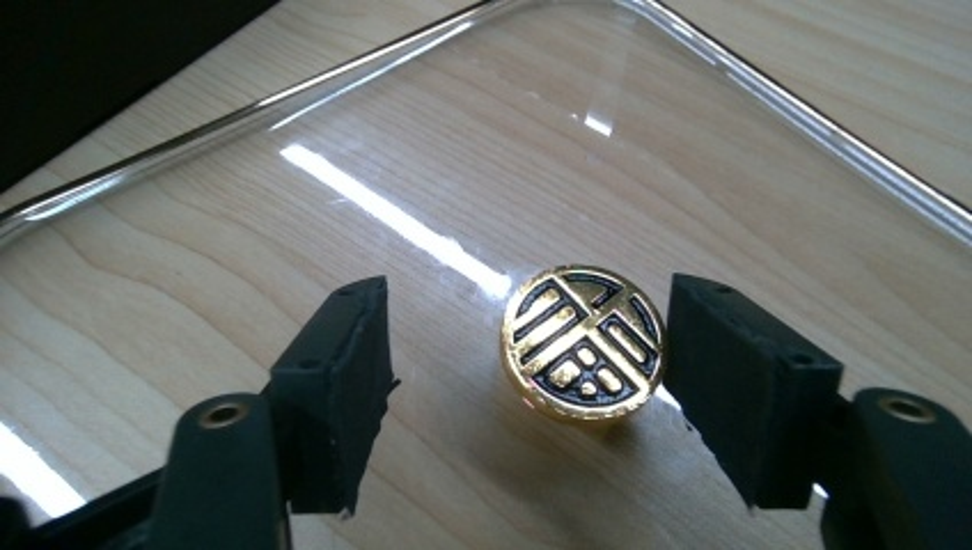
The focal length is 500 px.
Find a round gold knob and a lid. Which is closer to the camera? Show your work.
Round gold knob: at (583, 344), depth ~ 10.1 cm
Lid: at (345, 147), depth ~ 15.8 cm
Depths: 10.1 < 15.8
Answer: round gold knob
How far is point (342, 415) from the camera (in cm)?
6.7
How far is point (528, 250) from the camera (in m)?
0.14
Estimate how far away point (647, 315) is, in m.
0.09
